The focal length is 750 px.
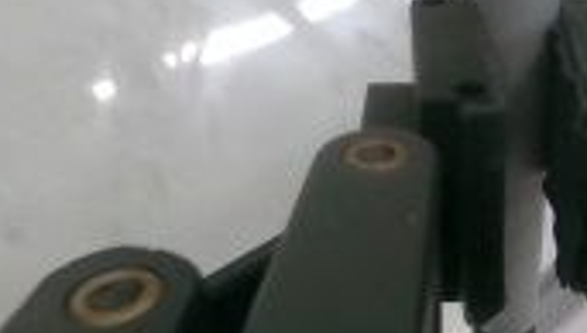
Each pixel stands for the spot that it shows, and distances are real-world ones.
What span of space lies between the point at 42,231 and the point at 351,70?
93mm

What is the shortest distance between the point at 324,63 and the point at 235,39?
27 mm

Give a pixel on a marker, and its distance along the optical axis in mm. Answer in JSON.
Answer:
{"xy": [523, 101], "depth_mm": 100}

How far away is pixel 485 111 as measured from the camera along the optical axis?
0.259 ft

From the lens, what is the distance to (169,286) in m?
0.07

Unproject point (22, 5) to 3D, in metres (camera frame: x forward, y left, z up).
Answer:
(0.196, 0.063, 0.039)

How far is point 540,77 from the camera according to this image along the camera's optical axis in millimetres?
98

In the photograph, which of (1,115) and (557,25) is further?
(1,115)

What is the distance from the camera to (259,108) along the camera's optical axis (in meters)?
0.21

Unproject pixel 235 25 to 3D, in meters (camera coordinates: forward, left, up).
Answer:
(0.214, 0.015, 0.039)

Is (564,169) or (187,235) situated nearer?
(564,169)

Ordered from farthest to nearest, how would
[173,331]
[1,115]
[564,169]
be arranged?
1. [1,115]
2. [564,169]
3. [173,331]

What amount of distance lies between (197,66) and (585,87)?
139 millimetres

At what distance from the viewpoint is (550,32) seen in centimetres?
9.6

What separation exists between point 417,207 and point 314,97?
151 mm

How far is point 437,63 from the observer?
89 millimetres

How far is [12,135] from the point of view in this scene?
0.627 feet

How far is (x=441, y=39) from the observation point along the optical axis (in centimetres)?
9.4
